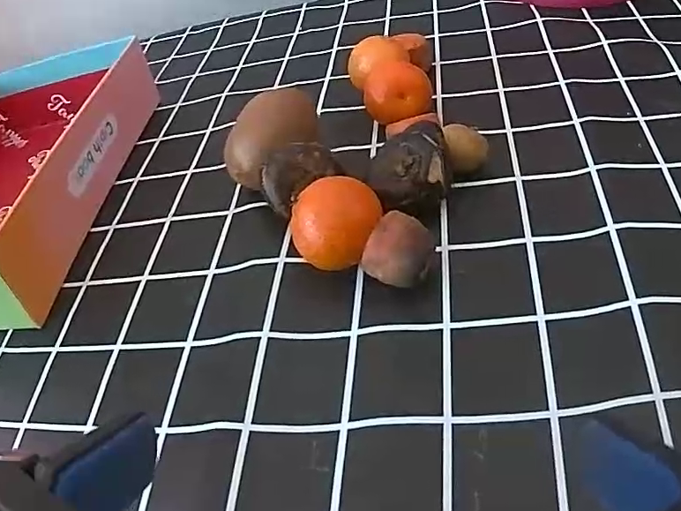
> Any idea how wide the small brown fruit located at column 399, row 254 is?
The small brown fruit located at column 399, row 254: about 1.1 in.
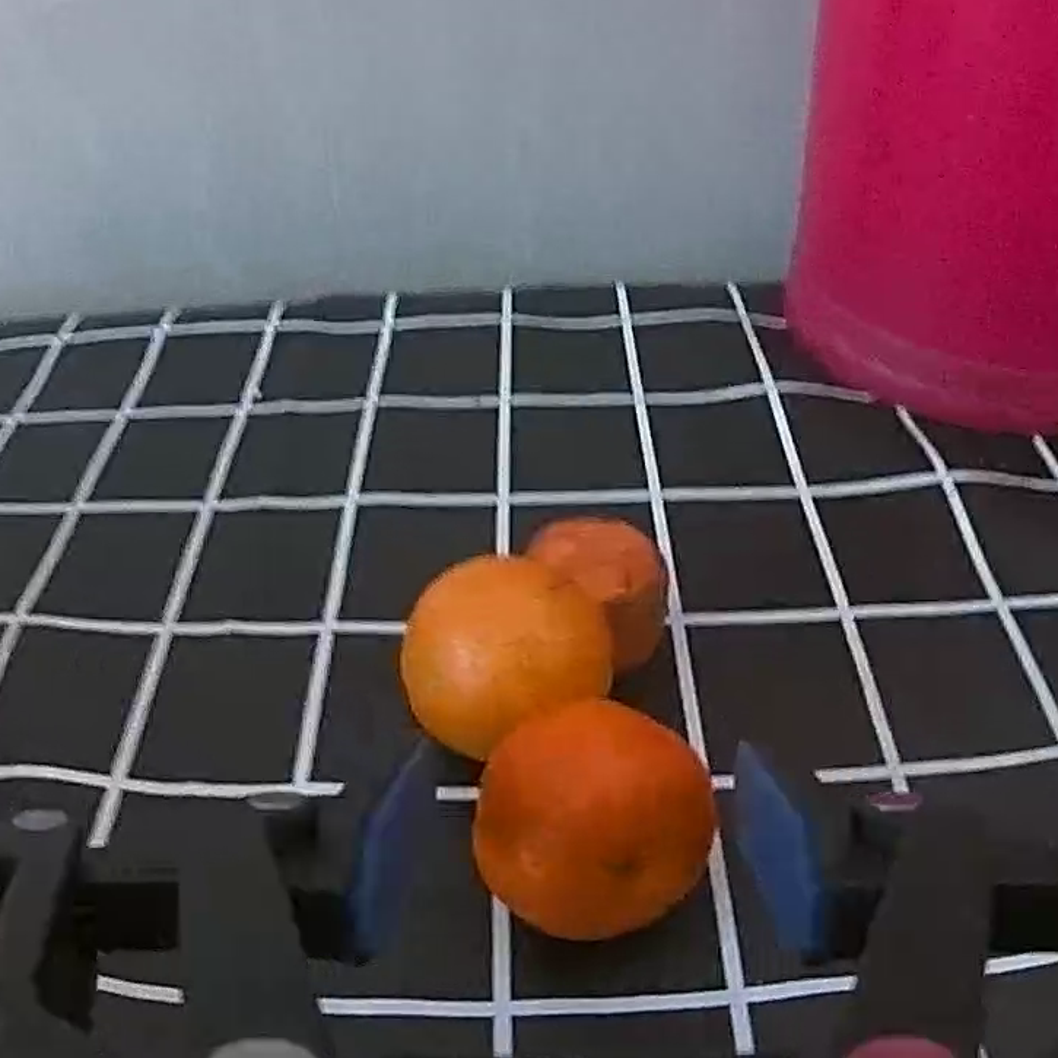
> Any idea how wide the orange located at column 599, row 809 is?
The orange located at column 599, row 809: about 1.5 in.
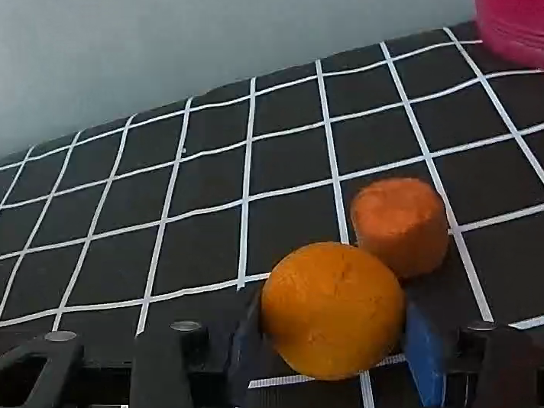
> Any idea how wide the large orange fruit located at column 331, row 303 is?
The large orange fruit located at column 331, row 303: about 1.3 in.
